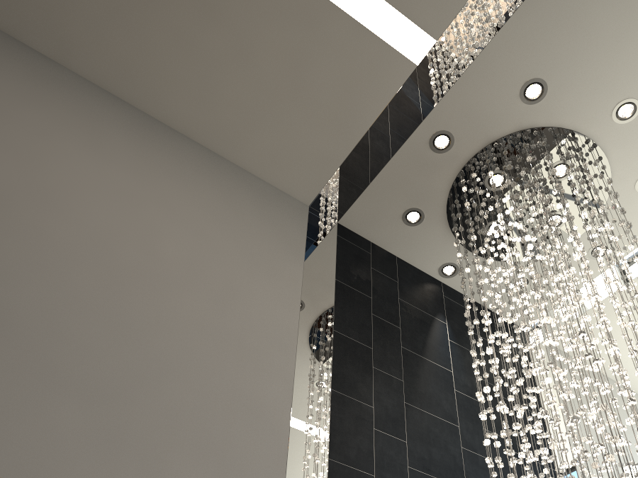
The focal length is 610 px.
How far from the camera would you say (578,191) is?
4826 mm

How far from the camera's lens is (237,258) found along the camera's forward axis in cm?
447

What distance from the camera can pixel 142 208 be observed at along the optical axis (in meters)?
4.25

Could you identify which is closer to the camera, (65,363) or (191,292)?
(65,363)

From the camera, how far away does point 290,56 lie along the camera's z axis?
15.4 ft

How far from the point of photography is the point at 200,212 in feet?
15.0

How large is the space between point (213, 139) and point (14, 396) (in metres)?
2.78

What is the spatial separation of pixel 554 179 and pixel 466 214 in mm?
754

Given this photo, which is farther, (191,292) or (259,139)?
(259,139)

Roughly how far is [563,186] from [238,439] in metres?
3.43

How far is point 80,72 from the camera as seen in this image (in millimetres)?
4815

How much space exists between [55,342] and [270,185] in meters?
2.54

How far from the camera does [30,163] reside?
13.0 ft

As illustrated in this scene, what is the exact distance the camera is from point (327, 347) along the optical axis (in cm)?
437

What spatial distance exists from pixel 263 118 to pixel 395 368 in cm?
216

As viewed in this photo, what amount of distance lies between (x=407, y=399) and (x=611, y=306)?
273 centimetres

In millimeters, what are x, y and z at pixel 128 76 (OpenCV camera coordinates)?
(-1384, -1147, 4817)

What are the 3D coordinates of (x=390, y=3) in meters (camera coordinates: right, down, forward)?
(0.47, -1.49, 4.45)

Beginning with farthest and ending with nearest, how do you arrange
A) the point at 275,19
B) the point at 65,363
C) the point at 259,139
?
1. the point at 259,139
2. the point at 275,19
3. the point at 65,363

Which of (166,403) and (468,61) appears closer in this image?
(166,403)

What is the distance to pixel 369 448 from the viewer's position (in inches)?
155

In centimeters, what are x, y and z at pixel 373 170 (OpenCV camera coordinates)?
(44, -53, 521)

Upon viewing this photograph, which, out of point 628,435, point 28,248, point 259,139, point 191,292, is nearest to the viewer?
point 28,248
